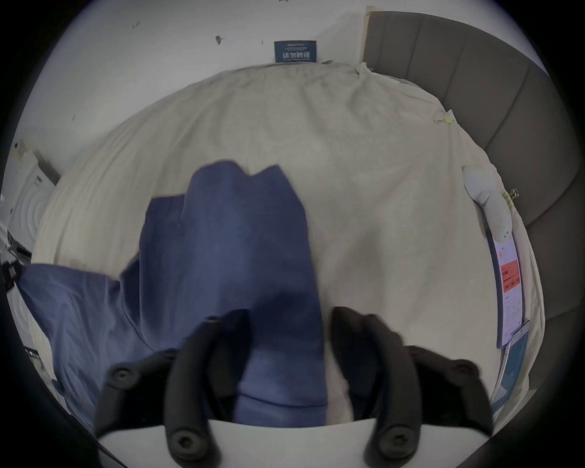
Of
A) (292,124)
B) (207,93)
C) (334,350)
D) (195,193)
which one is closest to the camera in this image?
(334,350)

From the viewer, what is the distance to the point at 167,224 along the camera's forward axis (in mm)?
202

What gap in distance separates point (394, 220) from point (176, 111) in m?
0.505

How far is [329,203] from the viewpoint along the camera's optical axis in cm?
15.0

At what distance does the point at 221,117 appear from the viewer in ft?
0.766

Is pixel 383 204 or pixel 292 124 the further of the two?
pixel 292 124

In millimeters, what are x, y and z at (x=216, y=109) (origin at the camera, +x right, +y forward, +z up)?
(-146, 254, 239)

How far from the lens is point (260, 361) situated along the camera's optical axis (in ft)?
0.448

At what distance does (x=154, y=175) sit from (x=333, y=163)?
238 millimetres

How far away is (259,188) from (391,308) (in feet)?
0.494

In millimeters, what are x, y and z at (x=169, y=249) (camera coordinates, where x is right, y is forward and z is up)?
(-162, 189, -20)

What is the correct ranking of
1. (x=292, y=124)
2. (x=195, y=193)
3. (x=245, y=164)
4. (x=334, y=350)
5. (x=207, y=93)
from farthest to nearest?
(x=207, y=93), (x=292, y=124), (x=245, y=164), (x=195, y=193), (x=334, y=350)

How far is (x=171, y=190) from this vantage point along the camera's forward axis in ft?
0.554

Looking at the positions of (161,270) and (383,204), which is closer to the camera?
(383,204)

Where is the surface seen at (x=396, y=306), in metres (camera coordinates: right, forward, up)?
(0.081, 0.113, -0.057)

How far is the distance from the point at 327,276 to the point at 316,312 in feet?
0.168

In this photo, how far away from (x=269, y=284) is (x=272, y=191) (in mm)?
85

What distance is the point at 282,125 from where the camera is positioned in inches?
8.04

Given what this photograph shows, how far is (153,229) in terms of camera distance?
0.642 ft

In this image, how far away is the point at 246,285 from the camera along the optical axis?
0.156m

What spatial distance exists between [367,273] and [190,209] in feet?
0.630

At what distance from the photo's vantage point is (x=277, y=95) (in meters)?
0.259

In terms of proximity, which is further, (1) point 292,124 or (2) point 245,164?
(1) point 292,124
